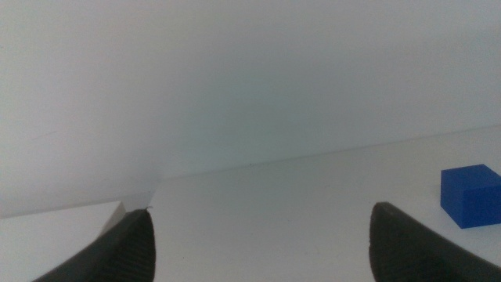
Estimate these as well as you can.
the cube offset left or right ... right 238 millimetres
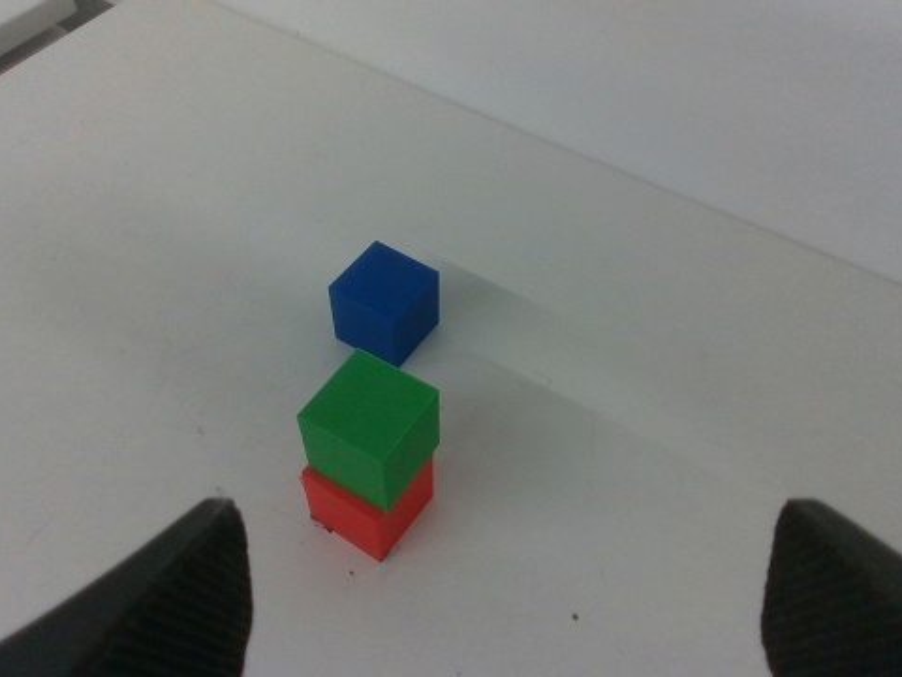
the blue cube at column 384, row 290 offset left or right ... left 55 millimetres
